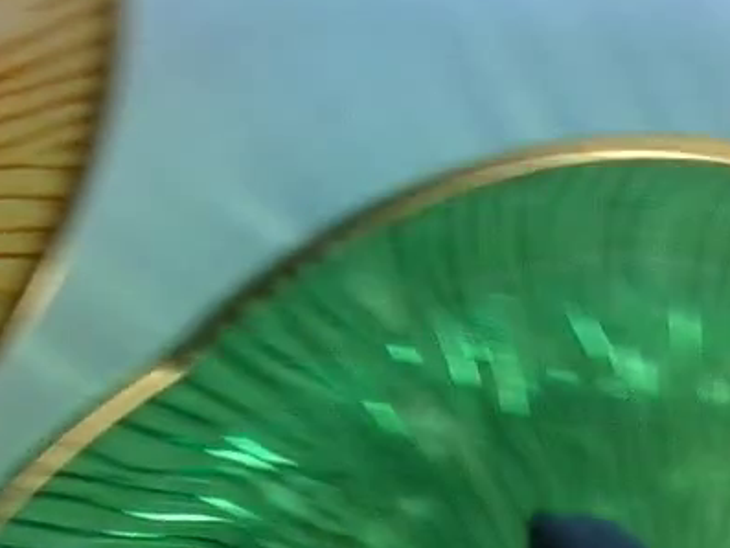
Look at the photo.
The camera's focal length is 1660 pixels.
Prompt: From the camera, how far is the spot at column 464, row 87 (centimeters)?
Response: 25.4 centimeters.

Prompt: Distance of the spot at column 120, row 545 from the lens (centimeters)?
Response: 23.1 centimeters.

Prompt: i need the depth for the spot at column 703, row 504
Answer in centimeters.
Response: 25.0 centimeters.

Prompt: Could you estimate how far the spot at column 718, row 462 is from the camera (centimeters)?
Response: 24.9 centimeters.

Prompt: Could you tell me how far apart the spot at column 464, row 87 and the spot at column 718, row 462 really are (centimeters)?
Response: 6.5 centimeters.

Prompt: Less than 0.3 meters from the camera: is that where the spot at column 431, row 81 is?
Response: Yep.

